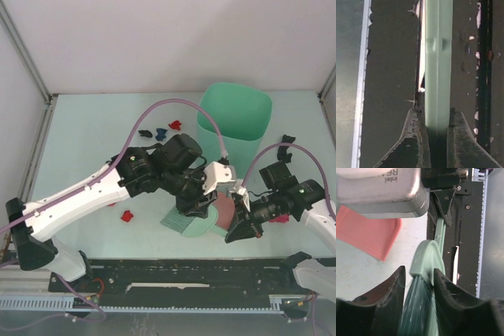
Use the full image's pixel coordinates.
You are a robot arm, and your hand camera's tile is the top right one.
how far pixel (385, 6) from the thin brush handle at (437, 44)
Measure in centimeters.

Straight line: 26.7 cm.

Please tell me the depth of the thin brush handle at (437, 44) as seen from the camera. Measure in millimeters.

109 mm, roughly.

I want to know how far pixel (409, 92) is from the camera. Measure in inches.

13.3 in from the camera.

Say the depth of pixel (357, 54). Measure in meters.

Its depth is about 0.372 m.

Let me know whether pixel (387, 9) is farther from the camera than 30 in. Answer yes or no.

No

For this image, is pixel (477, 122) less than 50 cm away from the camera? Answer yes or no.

Yes

